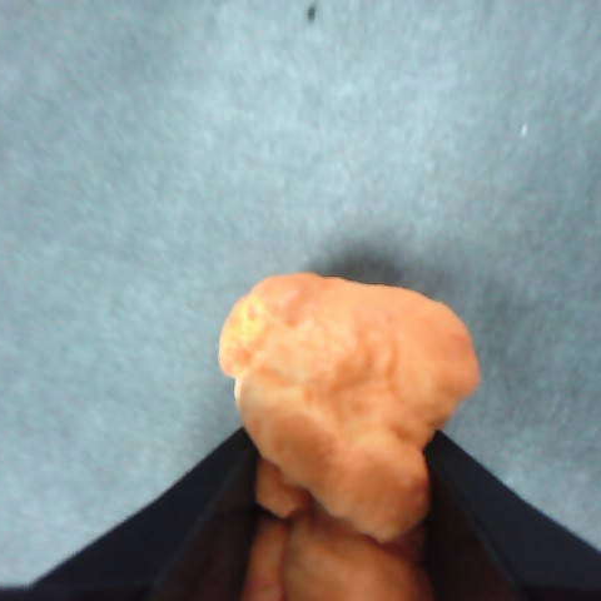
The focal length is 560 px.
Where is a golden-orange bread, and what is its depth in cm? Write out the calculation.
Pixel: (351, 369)
Opposite edges: (219, 345), (434, 431)
Size in pixels = √((434 - 219)² + (431 - 345)²) = 232 px
Physical size ≈ 4.4 cm
Distance from the camera = focal length · physical size / size in pixels = 560 · 4.4 / 232 = 10.6 cm
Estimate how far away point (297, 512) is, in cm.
10.4
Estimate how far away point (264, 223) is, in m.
0.15
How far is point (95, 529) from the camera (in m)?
0.15
